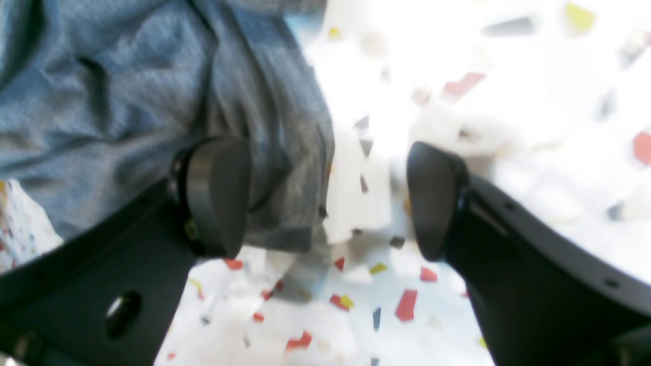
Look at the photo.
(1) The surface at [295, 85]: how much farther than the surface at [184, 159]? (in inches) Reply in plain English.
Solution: The surface at [295, 85] is 1.3 inches farther back.
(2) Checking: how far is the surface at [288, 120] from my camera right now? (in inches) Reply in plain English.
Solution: The surface at [288, 120] sits about 4.2 inches away.
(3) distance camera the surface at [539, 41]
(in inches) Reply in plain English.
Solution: Looks like 3.7 inches.
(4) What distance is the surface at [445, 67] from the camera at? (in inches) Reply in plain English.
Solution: Looks like 4.1 inches.
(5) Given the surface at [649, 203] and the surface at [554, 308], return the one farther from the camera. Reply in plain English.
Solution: Looks like the surface at [649, 203].
